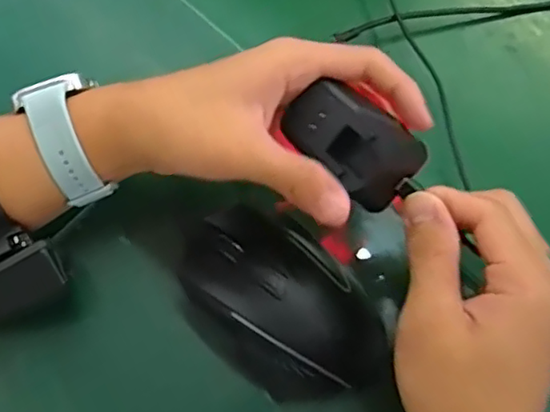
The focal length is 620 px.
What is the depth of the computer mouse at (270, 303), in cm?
34.3
